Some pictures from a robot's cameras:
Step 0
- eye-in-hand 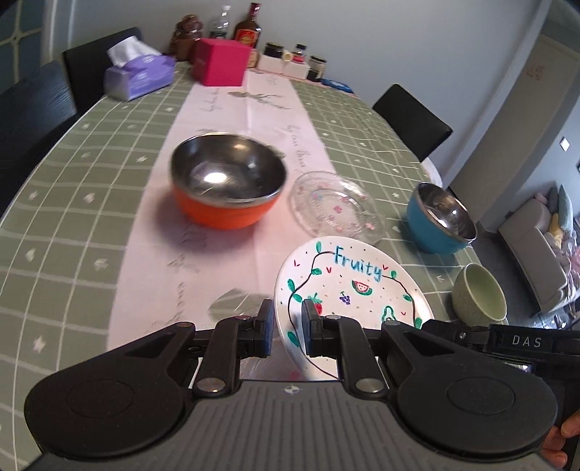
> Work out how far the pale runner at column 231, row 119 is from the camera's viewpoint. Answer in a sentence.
From where the picture was taken, the pale runner at column 231, row 119 is about 493 millimetres away.
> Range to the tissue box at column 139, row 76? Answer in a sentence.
The z-distance from the camera to the tissue box at column 139, row 76 is 434 millimetres.
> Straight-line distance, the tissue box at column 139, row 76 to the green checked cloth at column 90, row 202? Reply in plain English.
Straight-line distance, the tissue box at column 139, row 76 to the green checked cloth at column 90, row 202: 361 millimetres.
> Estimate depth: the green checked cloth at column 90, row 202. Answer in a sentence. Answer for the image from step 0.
Seen from the camera, the green checked cloth at column 90, row 202 lies at a depth of 266 millimetres.
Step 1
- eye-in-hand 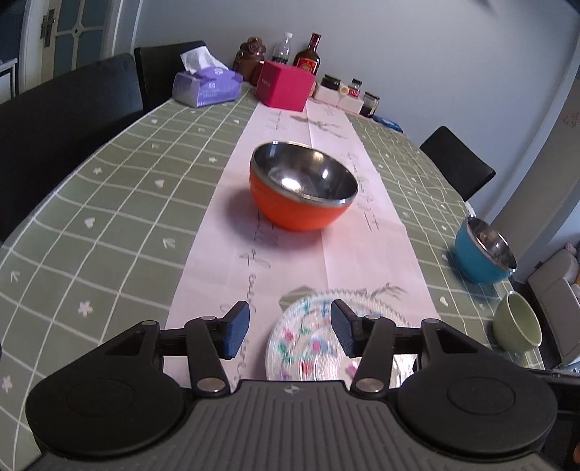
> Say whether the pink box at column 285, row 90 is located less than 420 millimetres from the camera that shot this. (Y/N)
N
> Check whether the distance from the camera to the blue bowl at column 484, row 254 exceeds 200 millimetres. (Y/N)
Y
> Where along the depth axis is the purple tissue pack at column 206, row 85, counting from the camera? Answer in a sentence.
Relative to the camera, the purple tissue pack at column 206, row 85 sits at a depth of 519 millimetres.
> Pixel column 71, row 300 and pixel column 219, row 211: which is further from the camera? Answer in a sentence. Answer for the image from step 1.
Looking at pixel column 71, row 300 and pixel column 219, row 211, the one further back is pixel column 219, row 211.
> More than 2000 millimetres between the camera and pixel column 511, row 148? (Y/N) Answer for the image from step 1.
N
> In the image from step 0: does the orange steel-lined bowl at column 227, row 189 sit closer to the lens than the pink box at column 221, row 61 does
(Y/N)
Y
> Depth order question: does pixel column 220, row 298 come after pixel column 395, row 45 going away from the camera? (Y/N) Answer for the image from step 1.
N
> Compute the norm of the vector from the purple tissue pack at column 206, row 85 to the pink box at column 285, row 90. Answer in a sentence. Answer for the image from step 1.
The distance separating the purple tissue pack at column 206, row 85 and the pink box at column 285, row 90 is roughly 228 millimetres.
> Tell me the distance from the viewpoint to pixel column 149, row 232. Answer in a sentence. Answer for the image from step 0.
The depth at pixel column 149, row 232 is 271 millimetres.
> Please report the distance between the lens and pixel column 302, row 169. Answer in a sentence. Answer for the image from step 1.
Along the camera's viewing axis, pixel column 302, row 169 is 349 millimetres out.
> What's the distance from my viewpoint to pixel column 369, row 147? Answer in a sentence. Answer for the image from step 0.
The photo places pixel column 369, row 147 at a depth of 605 millimetres.
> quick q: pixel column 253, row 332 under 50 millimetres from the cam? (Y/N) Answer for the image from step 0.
N
